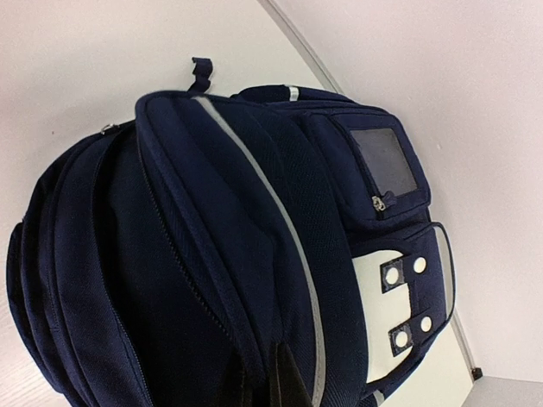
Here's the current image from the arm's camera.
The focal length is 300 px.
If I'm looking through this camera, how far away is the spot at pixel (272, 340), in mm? Around 88 mm
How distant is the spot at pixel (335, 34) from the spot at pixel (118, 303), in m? Around 0.467 m
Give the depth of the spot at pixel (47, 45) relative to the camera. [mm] Around 272 mm
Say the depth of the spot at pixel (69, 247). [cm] Around 14.6 cm
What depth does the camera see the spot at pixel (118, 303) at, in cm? Around 13.5 cm
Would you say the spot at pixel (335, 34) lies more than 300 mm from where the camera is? Yes
